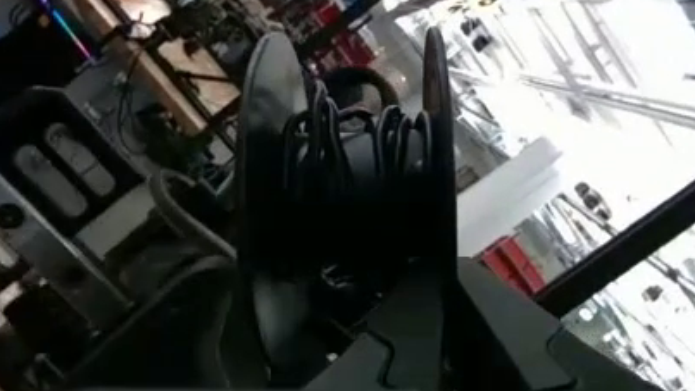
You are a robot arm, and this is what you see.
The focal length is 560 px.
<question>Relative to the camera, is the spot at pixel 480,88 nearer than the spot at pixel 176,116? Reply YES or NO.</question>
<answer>NO</answer>
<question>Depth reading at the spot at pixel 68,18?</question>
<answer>7.3 ft</answer>
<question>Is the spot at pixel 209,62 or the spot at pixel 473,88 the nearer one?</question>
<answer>The spot at pixel 209,62</answer>
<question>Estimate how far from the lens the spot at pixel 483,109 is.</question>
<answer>17.5 ft</answer>
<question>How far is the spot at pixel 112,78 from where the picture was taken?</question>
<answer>7.1 ft</answer>
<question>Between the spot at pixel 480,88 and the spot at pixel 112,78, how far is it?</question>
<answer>12.7 ft</answer>
